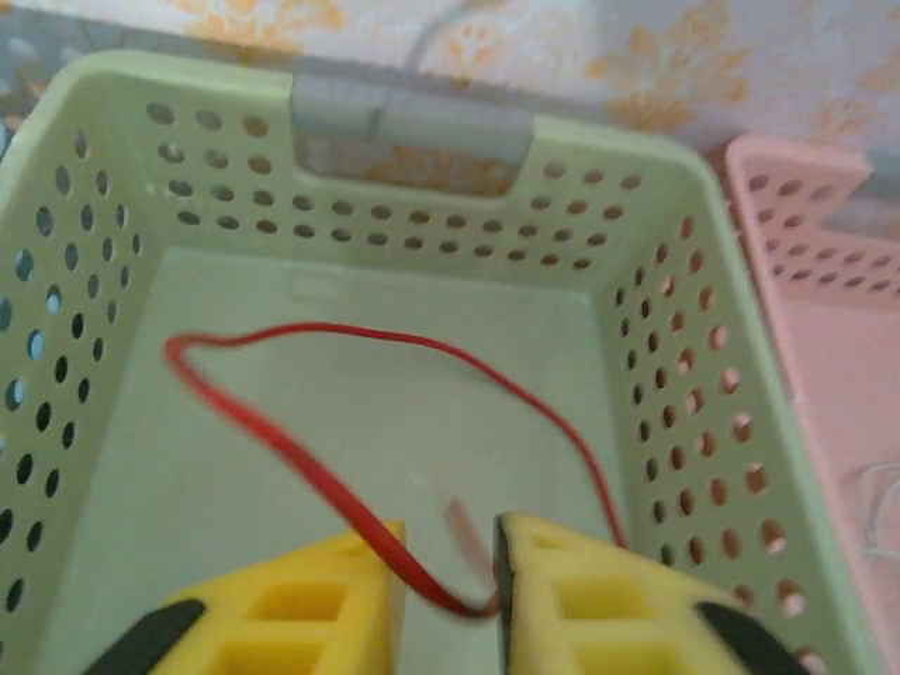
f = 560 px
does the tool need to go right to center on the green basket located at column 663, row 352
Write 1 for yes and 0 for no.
1

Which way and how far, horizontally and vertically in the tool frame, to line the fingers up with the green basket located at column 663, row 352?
right: 7.7 centimeters; down: 2.0 centimeters

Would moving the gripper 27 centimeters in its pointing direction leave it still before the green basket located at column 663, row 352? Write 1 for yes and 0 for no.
0

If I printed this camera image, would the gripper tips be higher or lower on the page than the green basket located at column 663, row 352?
lower

